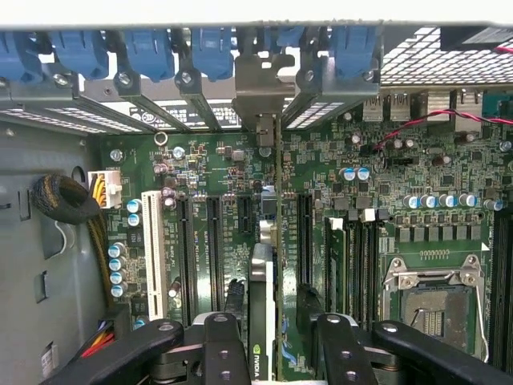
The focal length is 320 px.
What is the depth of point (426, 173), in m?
0.221
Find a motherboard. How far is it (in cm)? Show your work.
Position in the image: (385, 228)
Endpoints: (114, 267), (493, 227)
Size in pixels = √((493 - 114)² + (267 - 227)²) = 381 px
Physical size ≈ 27.0 cm
Depth = focal length · physical size / size in pixels = 320 · 27.0 / 381 = 22.7 cm
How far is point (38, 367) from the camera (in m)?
0.155
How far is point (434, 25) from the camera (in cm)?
6.8
